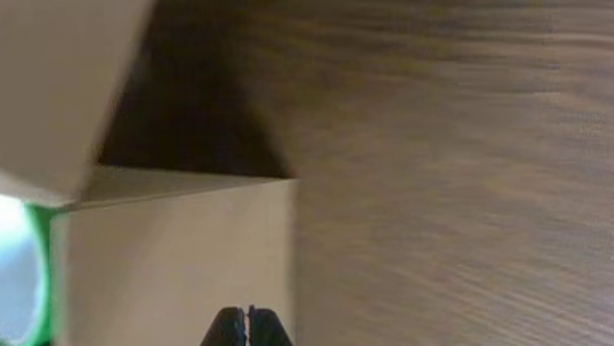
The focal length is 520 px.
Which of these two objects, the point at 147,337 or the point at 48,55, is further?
the point at 147,337

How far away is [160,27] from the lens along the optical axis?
0.239 metres

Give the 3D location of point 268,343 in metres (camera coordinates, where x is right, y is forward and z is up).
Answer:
(-0.006, 0.077, -0.025)

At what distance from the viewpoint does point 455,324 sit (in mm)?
176

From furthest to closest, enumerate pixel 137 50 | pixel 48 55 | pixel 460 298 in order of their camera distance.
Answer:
pixel 137 50, pixel 460 298, pixel 48 55

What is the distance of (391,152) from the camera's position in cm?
18.3

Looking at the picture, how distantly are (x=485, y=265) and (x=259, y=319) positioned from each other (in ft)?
0.345

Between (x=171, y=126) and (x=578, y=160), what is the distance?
6.51 inches

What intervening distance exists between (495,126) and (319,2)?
77mm

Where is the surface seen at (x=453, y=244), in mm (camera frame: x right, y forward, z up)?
(46, 174, -23)

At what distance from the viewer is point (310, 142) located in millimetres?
200

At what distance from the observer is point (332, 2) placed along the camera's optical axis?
18.9 cm

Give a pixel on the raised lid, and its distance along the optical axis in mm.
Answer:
(16, 16), 111 mm

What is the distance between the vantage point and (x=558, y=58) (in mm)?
153

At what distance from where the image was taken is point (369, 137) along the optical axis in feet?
0.612

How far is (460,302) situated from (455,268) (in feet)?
0.035

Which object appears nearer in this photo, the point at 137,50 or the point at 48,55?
the point at 48,55

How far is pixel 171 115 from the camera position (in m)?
0.239
